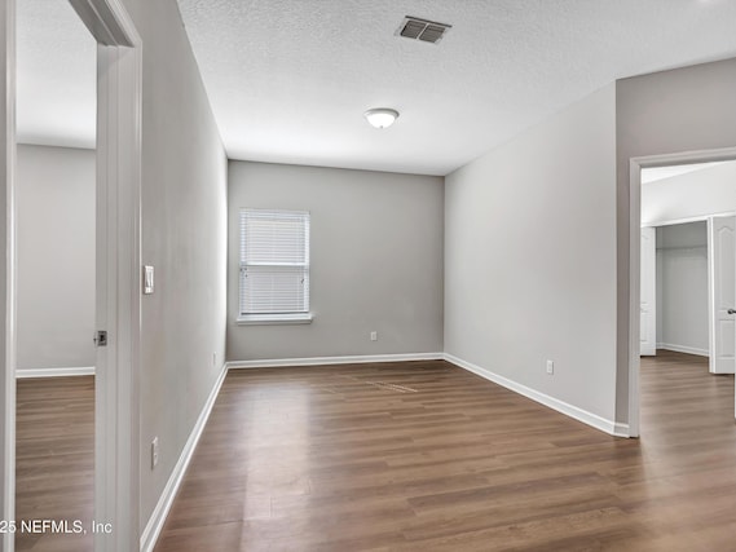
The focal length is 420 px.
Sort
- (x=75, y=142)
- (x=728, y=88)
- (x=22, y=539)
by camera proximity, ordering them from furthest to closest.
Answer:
(x=75, y=142), (x=728, y=88), (x=22, y=539)

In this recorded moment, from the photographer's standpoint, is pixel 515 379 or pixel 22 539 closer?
pixel 22 539

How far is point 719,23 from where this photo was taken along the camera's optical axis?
2.46 m

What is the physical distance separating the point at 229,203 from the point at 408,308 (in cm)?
285

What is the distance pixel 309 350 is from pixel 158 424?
3.81 metres

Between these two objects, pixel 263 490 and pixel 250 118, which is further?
pixel 250 118

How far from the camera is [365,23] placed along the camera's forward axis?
258 centimetres

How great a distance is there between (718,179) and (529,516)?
5854 mm

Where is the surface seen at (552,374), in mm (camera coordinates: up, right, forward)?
(-915, 1722, 3870)

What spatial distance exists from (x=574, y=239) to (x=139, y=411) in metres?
3.40

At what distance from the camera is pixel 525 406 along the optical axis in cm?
391

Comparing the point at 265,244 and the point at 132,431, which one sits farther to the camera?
the point at 265,244

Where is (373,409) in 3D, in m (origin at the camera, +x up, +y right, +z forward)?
(-1.22, 0.05, 3.85)

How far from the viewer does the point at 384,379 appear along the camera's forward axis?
16.4 feet

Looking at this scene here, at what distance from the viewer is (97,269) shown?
62.5 inches

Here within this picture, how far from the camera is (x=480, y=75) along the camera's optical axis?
10.4ft

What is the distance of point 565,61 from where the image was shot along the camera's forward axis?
115 inches

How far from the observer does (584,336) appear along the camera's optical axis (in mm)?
3490

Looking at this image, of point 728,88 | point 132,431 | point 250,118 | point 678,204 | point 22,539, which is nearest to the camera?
point 132,431

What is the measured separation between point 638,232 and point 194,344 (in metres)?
3.37

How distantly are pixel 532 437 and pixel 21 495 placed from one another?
3.18 metres

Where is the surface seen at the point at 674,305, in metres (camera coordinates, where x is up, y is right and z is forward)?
(-0.52, 5.31, 7.13)

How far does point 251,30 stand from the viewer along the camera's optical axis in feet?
8.81
